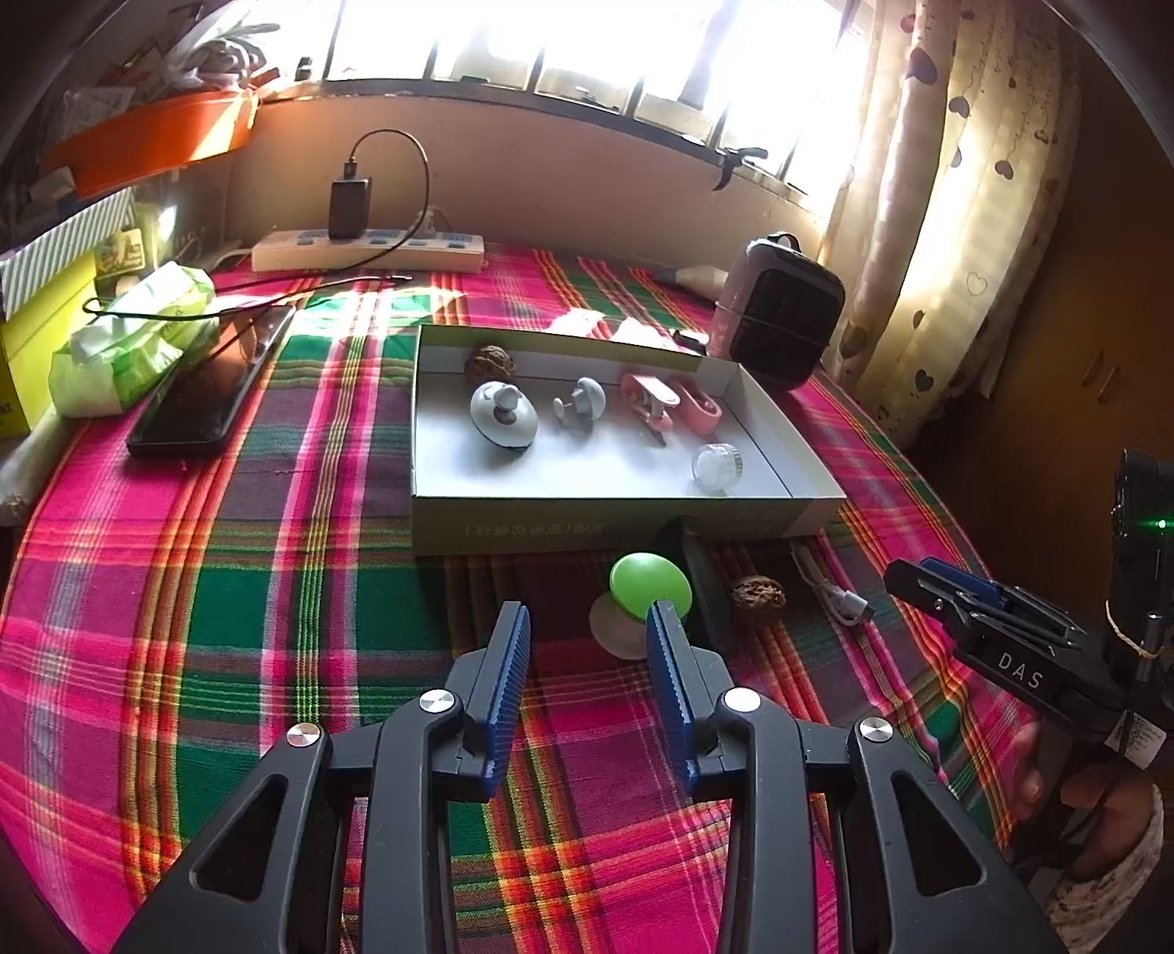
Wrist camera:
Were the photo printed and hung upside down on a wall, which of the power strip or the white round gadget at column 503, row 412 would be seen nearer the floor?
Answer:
The power strip
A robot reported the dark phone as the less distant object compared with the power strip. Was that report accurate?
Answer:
Yes
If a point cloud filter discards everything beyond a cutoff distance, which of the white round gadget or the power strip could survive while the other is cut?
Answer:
The white round gadget
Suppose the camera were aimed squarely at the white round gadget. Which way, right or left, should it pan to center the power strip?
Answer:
Left
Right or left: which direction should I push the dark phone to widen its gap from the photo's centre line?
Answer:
Left
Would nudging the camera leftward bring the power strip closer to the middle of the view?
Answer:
Yes
